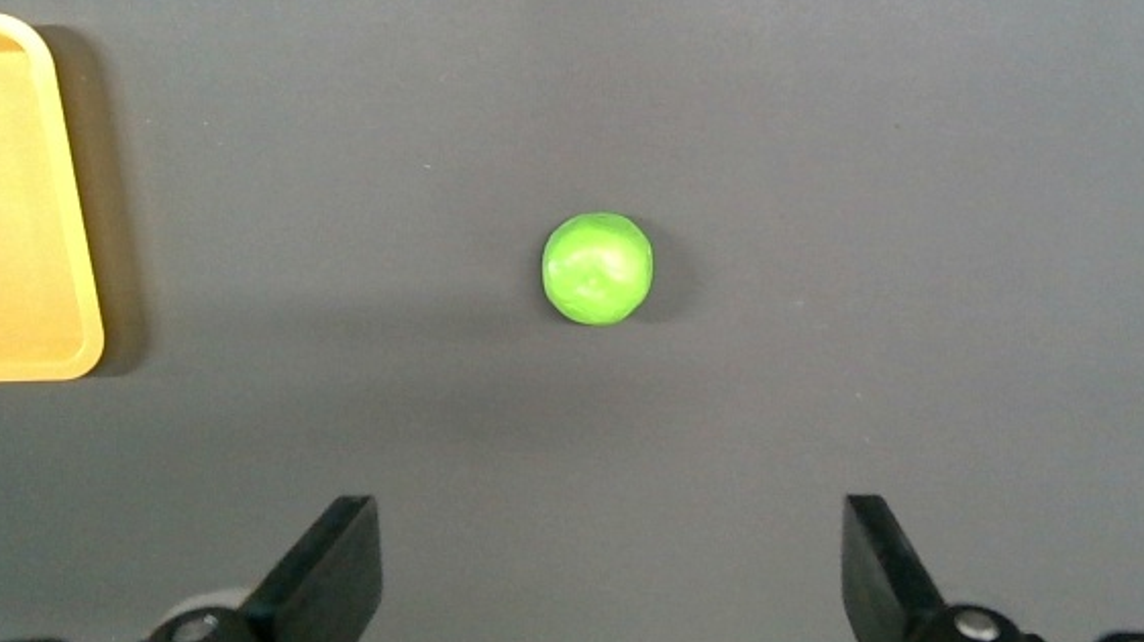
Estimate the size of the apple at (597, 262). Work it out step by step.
True size ~ 7.7 cm
Endpoints: (597, 212), (597, 325)
Size in the image = 325 - 212 = 113 px
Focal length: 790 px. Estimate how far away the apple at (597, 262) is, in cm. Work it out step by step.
Depth = focal length * true size / size in the image = 790 * 7.7 / 113 = 53.8 cm
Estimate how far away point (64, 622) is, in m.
0.666
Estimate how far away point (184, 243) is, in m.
0.598
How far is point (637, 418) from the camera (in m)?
0.622
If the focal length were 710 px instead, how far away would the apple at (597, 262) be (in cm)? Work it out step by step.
Depth = focal length * true size / size in the image = 710 * 7.7 / 113 = 48.4 cm
